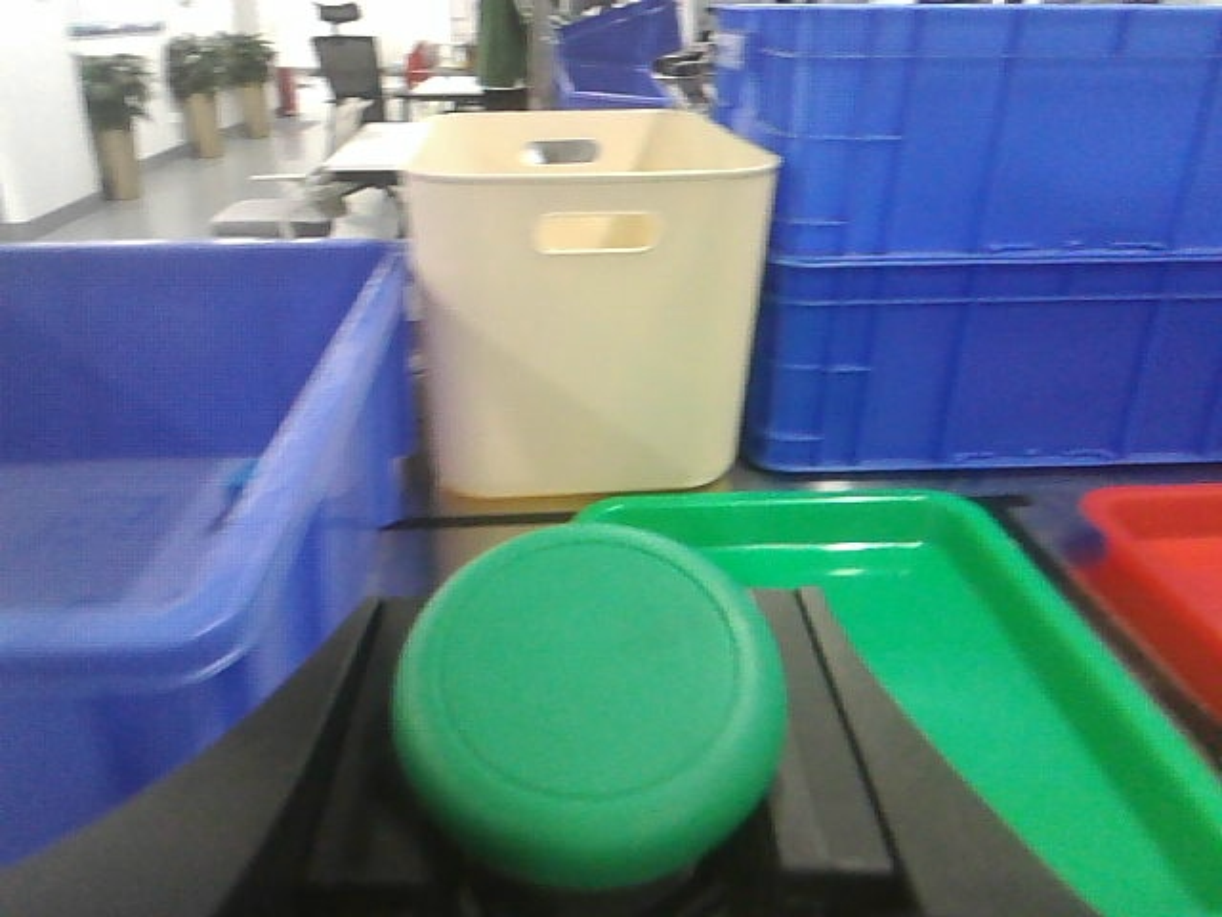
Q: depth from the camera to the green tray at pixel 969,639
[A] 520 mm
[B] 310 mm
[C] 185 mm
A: [A] 520 mm
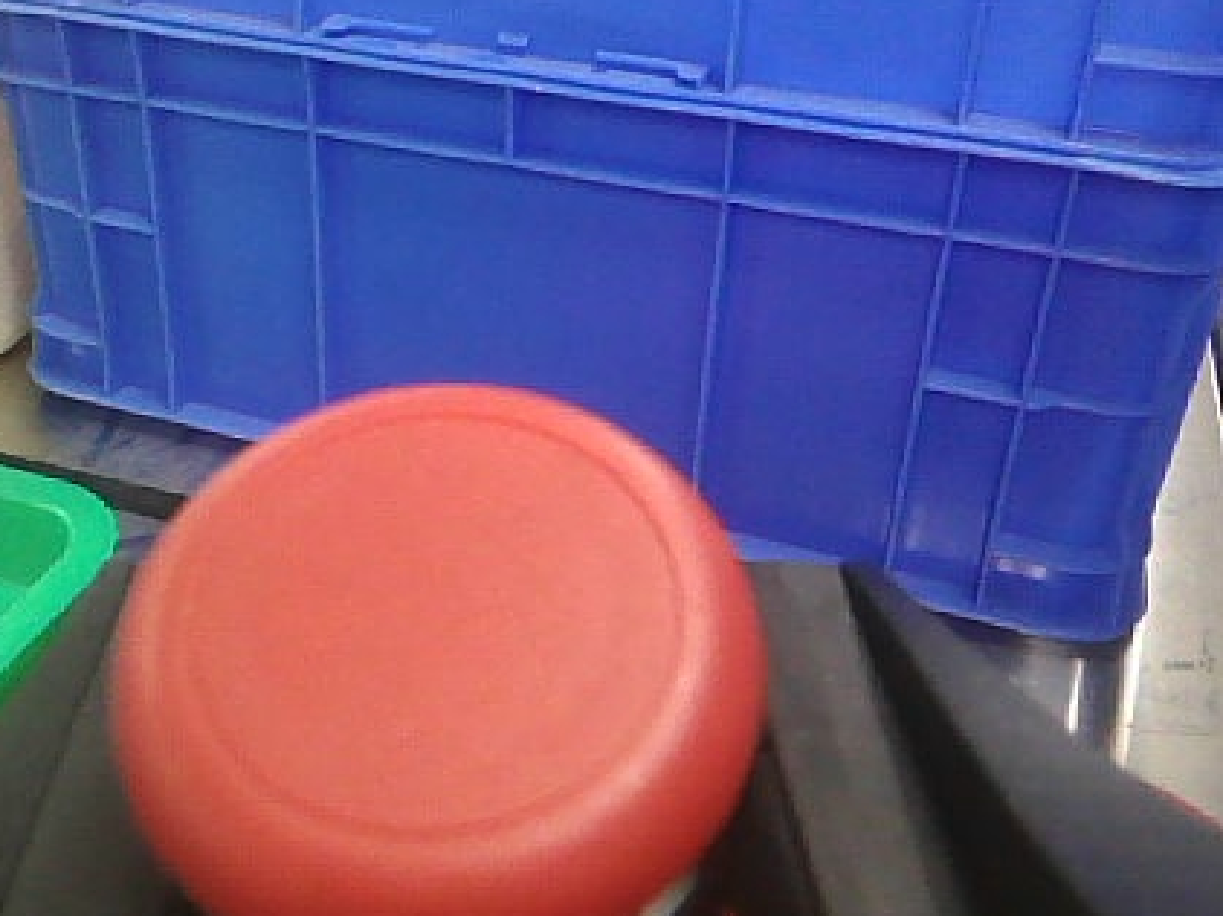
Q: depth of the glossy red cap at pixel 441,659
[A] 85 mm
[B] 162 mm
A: [A] 85 mm
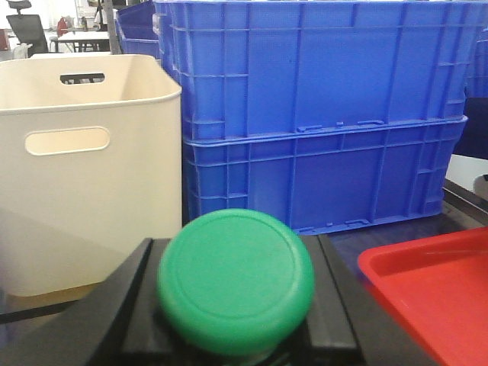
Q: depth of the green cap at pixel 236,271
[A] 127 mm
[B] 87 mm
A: [B] 87 mm
